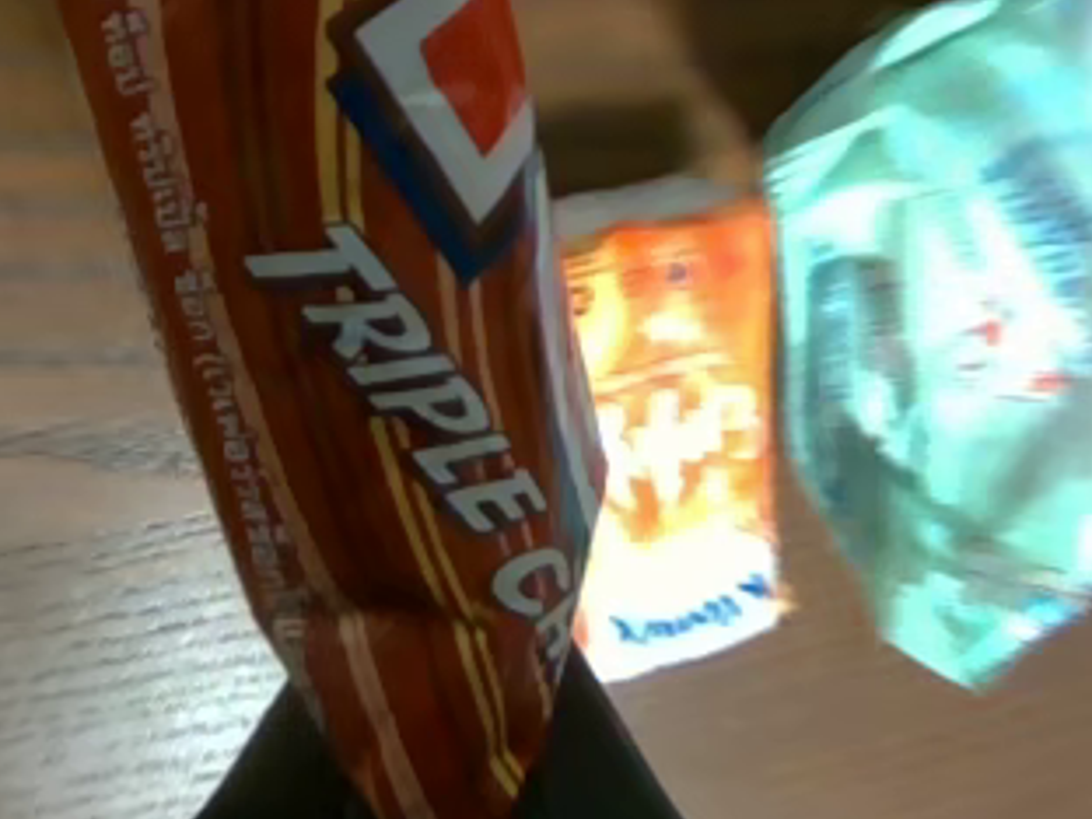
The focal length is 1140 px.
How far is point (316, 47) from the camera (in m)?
0.06
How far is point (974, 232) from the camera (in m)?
0.17
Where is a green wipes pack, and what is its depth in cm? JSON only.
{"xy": [953, 145], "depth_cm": 16.3}
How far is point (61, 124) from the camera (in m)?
0.17
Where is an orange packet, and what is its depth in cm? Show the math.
Location: (673, 281)
Edges: (664, 183), (684, 659)
Size in pixels = sqrt((684 - 664)**2 + (659 - 183)**2) = 476 px
True size ~ 7.5 cm
Distance = focal length * true size / size in pixels = 1140 * 7.5 / 476 = 18.0 cm
